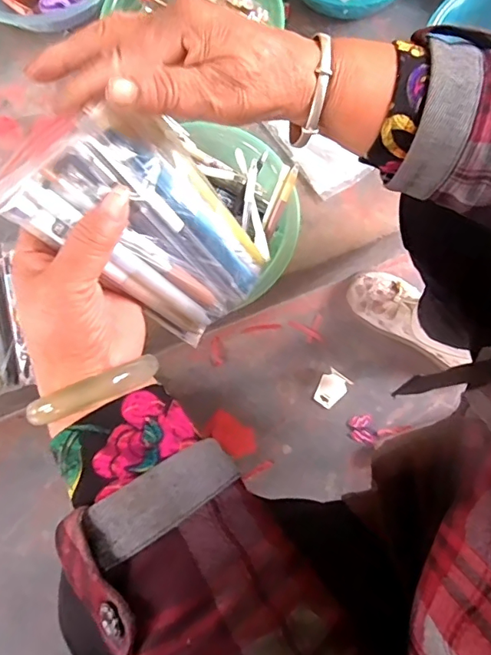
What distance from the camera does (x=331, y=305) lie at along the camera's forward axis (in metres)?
0.82

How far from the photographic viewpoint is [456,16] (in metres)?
0.64

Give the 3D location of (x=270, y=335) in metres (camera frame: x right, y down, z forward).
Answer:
(0.040, 0.008, 0.809)

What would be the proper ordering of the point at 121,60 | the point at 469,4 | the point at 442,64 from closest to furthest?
the point at 121,60
the point at 442,64
the point at 469,4

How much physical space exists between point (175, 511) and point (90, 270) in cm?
12.7

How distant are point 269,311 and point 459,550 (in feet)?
1.91

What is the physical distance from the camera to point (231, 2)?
0.60m

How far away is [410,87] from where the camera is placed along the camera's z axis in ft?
0.82

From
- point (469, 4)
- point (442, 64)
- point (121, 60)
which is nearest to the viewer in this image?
point (121, 60)

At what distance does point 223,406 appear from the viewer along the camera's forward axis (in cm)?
80.6

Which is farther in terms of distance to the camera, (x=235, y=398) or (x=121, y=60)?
(x=235, y=398)

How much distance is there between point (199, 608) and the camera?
0.25 meters

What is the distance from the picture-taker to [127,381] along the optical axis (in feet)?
0.91

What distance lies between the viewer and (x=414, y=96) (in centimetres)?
25.2

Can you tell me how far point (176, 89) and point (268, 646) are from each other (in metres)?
0.27

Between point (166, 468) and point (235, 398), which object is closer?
point (166, 468)

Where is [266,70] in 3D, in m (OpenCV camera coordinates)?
(0.010, -0.129, 0.230)

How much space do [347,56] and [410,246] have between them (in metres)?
0.24

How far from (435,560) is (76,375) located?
204mm

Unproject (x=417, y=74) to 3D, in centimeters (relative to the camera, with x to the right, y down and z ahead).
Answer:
(9.3, -13.7, 25.0)

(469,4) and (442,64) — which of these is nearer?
(442,64)

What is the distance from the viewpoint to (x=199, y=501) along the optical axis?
264mm

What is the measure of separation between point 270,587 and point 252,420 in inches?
21.02
